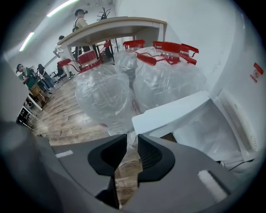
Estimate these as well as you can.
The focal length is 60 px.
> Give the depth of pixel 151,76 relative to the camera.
About 17.9cm from the camera.
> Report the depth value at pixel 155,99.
Somewhere near 20.4cm.
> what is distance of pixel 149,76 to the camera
Its depth is about 18.4cm.
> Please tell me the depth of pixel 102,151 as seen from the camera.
The depth is 5.6cm.
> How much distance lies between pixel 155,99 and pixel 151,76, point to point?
Roughly 7.3cm.
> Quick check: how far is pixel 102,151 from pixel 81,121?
It comes to 81.6cm.
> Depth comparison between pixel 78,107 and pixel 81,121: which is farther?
The farther one is pixel 78,107.
